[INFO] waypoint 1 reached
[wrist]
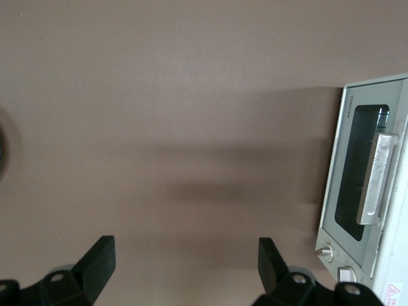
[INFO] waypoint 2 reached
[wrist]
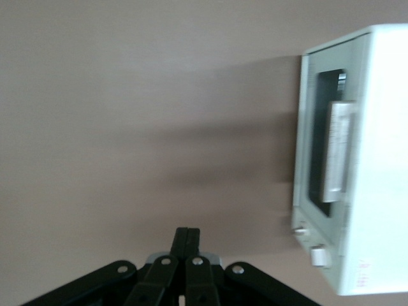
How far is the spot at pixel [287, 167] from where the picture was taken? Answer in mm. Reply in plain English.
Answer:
The spot at pixel [287, 167] sits 515 mm from the camera.
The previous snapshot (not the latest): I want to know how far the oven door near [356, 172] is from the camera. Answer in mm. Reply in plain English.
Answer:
The picture puts the oven door near [356, 172] at a depth of 417 mm.
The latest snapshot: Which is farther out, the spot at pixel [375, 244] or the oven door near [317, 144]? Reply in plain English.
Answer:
Comparing the spot at pixel [375, 244] with the oven door near [317, 144], the object at greater depth is the oven door near [317, 144].
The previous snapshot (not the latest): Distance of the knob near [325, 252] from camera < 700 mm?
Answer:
Yes.
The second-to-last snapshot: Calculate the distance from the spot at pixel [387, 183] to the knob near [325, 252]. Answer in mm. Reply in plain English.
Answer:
The distance separating the spot at pixel [387, 183] and the knob near [325, 252] is roughly 203 mm.
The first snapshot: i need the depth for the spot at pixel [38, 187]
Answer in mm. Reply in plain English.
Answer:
The spot at pixel [38, 187] sits 532 mm from the camera.
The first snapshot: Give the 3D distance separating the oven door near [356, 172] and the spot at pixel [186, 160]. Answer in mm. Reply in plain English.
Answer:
The oven door near [356, 172] and the spot at pixel [186, 160] are 319 mm apart.
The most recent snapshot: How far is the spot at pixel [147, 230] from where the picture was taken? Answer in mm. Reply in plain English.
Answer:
From the lens, the spot at pixel [147, 230] is about 530 mm away.
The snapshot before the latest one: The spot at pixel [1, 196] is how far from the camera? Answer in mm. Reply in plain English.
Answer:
Seen from the camera, the spot at pixel [1, 196] lies at a depth of 534 mm.
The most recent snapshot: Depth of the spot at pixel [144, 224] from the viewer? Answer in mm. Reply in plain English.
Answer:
The spot at pixel [144, 224] lies at roughly 526 mm from the camera.
